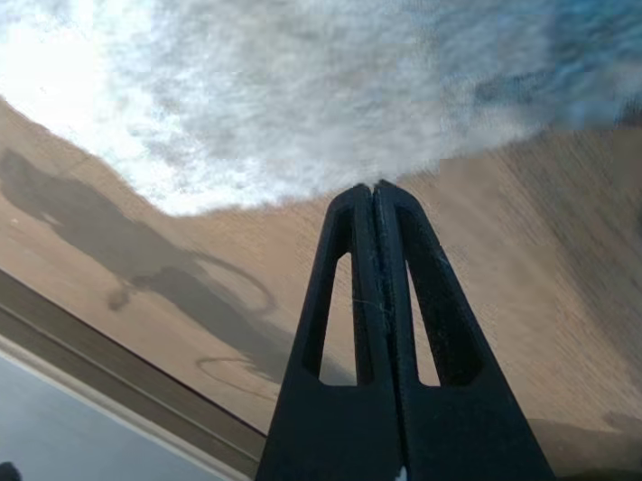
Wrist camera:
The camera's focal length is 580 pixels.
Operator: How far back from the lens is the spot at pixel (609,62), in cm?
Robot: About 13.2 cm
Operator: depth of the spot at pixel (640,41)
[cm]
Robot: About 12.5 cm
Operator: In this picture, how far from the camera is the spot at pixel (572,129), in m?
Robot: About 0.164 m
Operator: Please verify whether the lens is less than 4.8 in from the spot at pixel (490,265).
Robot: No
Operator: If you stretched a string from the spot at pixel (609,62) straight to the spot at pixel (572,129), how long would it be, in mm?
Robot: About 34 mm
